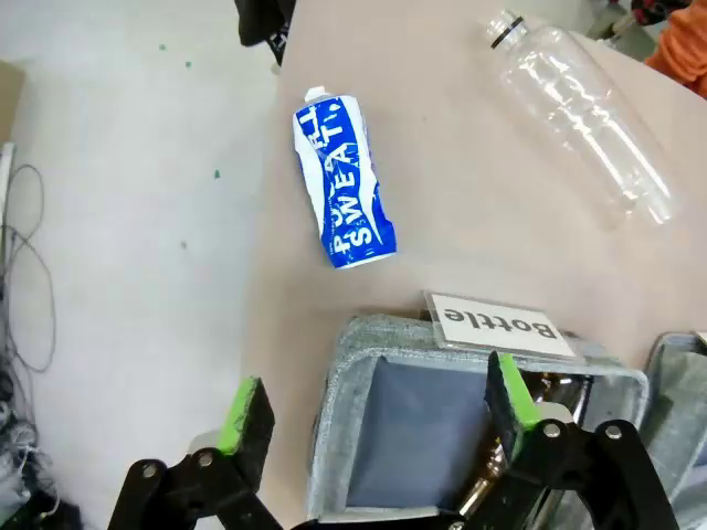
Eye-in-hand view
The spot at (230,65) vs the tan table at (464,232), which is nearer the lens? the tan table at (464,232)
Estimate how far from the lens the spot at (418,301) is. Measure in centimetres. around 33.6 cm
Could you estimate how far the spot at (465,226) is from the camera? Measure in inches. around 13.1 in
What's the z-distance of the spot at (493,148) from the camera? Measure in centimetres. around 32.9 cm
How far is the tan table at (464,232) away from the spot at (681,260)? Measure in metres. around 0.282 m
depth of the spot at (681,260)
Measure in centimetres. around 35.0 cm
